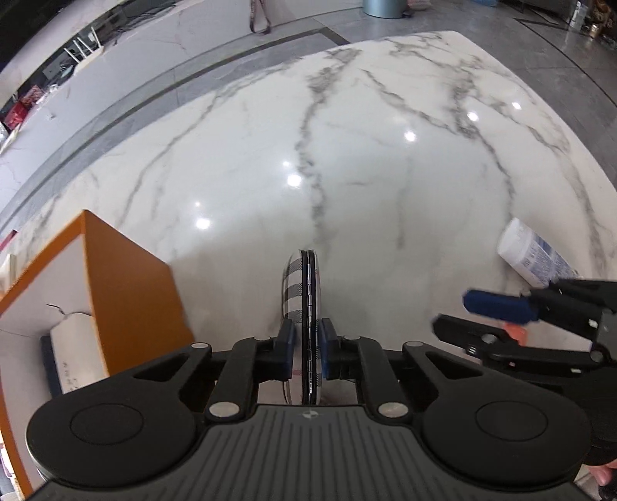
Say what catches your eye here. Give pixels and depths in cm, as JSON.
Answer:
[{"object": "plaid case", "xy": [305, 308], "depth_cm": 13.9}, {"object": "box", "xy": [116, 293], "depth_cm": 15.3}]

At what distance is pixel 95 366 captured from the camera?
0.206m

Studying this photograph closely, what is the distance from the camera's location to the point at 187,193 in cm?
28.9

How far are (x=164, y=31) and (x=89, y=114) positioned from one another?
1.979 ft

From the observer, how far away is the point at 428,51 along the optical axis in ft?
1.112

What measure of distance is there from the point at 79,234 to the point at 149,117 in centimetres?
114.8

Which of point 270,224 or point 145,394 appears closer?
point 145,394

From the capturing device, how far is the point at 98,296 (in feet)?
0.437

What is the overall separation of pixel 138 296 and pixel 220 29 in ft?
4.914

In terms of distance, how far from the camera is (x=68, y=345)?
206mm

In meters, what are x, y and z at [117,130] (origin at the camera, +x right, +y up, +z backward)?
(-0.886, 0.589, -1.021)

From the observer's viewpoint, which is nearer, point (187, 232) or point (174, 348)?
point (174, 348)

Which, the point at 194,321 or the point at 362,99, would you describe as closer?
the point at 194,321

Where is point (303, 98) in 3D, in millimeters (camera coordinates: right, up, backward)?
(-7, 198, -320)

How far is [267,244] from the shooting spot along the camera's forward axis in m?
0.255

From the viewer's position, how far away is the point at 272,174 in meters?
0.282

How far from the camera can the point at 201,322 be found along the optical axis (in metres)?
0.237

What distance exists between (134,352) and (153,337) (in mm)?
30
